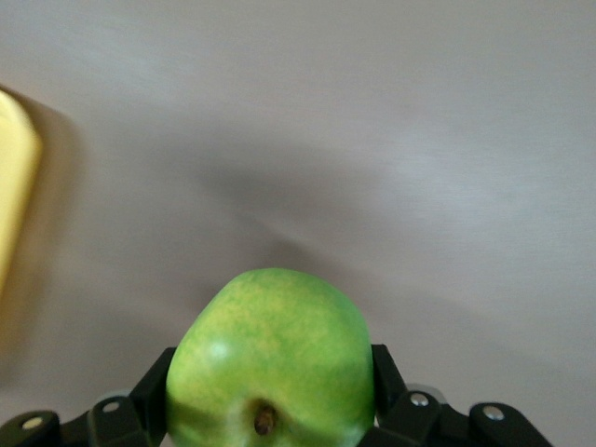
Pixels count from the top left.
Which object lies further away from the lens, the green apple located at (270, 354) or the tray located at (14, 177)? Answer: The tray.
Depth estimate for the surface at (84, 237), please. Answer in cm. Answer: 28.1 centimetres.
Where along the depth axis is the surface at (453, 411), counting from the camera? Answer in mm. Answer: 109 millimetres.
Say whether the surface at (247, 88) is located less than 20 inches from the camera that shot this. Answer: Yes.
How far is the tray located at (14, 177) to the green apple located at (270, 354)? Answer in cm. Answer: 24.9 centimetres.
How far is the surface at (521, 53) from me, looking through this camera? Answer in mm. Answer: 211 millimetres.
